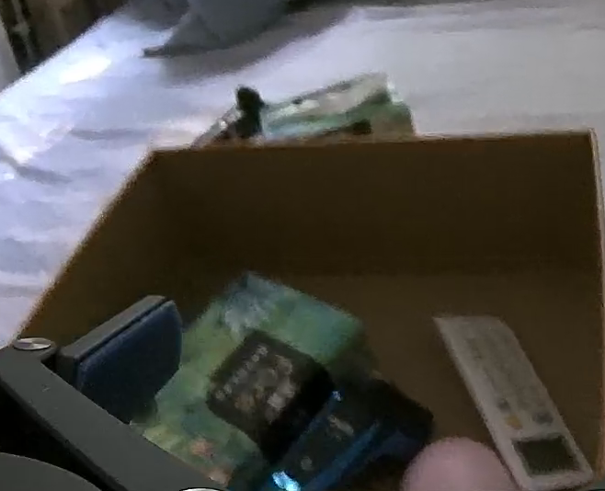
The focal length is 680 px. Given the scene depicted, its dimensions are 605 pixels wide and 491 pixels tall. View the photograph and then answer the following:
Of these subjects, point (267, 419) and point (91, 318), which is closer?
point (267, 419)

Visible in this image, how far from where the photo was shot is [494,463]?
31.9cm

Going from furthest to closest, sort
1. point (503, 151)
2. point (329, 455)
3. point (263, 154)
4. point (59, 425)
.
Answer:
point (263, 154)
point (503, 151)
point (329, 455)
point (59, 425)

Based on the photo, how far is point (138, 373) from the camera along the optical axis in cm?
12.0

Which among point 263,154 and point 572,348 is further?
point 263,154

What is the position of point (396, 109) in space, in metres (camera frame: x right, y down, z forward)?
(0.081, -0.116, 0.586)

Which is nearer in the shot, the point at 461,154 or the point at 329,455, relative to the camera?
the point at 329,455

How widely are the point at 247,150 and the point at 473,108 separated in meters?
0.31

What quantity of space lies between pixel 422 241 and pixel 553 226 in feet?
0.28

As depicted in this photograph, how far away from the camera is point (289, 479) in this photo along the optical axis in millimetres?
332

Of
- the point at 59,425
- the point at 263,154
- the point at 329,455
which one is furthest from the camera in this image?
the point at 263,154

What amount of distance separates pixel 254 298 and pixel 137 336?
11.53 inches

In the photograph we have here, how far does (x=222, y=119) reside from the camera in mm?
755

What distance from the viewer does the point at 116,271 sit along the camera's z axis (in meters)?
0.42

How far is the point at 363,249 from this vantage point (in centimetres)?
45.6

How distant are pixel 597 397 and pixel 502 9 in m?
0.67

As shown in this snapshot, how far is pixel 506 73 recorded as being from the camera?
0.71 m

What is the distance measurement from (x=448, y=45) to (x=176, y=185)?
0.47 metres

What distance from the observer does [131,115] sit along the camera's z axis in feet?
2.85

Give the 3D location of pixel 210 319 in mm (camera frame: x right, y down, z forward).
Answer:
(-55, 44, 410)

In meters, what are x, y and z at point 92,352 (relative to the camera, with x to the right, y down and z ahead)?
(-0.034, 0.018, 0.108)

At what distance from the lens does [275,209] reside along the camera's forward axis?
0.46 m

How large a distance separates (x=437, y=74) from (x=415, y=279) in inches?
14.33
